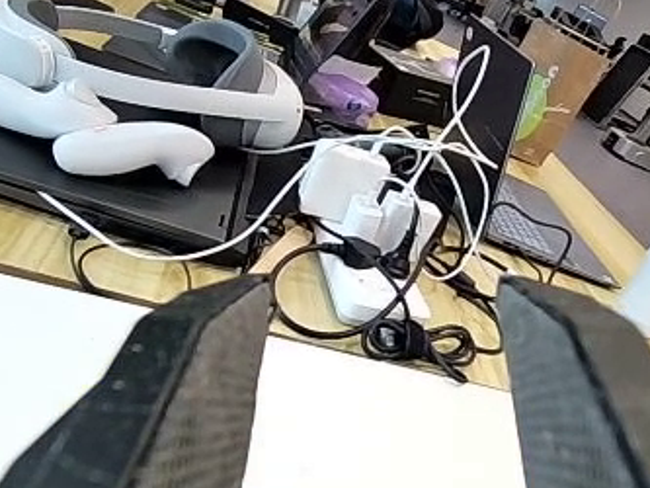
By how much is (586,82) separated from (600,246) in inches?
17.40

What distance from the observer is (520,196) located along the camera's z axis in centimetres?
103.4

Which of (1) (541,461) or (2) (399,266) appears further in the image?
(2) (399,266)

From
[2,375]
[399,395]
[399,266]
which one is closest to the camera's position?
[2,375]

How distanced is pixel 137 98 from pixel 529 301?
0.515 metres

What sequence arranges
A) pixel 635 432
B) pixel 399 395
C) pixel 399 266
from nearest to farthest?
pixel 635 432
pixel 399 395
pixel 399 266

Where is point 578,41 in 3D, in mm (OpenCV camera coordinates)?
(527, -419, 1202)

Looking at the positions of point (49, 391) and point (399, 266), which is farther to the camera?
point (399, 266)

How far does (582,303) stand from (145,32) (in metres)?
0.711

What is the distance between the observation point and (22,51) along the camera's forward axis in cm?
52.0

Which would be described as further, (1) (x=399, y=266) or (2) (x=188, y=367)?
(1) (x=399, y=266)

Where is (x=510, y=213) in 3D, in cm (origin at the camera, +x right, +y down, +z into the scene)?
(29.4, -4.9, 91.3)

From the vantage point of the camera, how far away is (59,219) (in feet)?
1.614

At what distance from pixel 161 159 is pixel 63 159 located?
0.074 metres

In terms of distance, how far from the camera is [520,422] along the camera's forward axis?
85 millimetres

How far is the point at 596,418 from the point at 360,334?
451mm

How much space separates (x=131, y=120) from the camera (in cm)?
60.0

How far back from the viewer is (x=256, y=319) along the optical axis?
0.095 m

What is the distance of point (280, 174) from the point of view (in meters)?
0.647

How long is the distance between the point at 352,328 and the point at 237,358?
0.433 meters

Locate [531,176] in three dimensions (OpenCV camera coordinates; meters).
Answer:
(0.436, -0.143, 1.214)

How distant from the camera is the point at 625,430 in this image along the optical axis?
0.056m

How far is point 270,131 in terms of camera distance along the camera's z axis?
640 mm
